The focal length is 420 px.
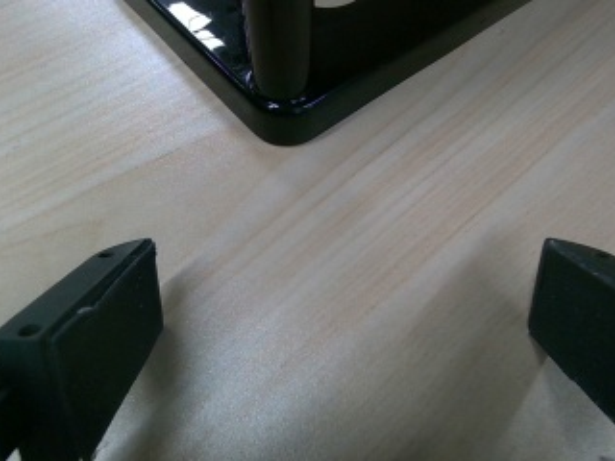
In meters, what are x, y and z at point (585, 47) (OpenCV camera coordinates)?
(0.097, -0.064, 0.145)

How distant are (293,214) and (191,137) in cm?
4.1

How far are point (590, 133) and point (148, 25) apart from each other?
15.1cm

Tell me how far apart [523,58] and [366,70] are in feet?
0.201

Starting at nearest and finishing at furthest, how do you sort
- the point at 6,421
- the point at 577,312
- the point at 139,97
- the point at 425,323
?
1. the point at 6,421
2. the point at 577,312
3. the point at 425,323
4. the point at 139,97

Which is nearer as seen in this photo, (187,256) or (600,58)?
(187,256)

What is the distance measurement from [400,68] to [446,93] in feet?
0.057

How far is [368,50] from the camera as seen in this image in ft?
0.408

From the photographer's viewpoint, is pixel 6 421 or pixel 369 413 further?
pixel 369 413

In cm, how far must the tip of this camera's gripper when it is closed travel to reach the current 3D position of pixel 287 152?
3.5

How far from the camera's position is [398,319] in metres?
0.100

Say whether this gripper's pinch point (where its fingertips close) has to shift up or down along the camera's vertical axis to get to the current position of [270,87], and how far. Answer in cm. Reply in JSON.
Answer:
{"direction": "up", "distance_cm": 4.6}

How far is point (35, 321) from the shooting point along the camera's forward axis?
0.058m

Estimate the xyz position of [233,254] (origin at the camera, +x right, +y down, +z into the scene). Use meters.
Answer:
(-0.019, 0.006, 0.107)

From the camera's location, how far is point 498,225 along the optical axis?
112 mm

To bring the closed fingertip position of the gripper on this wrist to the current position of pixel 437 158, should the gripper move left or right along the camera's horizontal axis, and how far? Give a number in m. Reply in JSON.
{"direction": "right", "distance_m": 0.029}

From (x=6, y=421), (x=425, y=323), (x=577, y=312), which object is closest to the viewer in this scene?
(x=6, y=421)

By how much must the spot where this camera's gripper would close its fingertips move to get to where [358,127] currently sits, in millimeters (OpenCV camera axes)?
(7, -39, 13)

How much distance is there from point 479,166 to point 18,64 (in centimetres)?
15.3

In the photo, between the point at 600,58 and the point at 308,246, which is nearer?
the point at 308,246

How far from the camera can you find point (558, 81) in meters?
0.137

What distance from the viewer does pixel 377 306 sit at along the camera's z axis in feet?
0.334

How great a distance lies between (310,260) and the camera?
0.351 ft

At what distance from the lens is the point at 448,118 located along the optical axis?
0.129 m

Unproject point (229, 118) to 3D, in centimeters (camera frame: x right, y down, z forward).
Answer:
(-2.4, -3.5, 12.8)

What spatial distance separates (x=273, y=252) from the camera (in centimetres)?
10.8

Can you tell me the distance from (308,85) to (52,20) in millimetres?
104
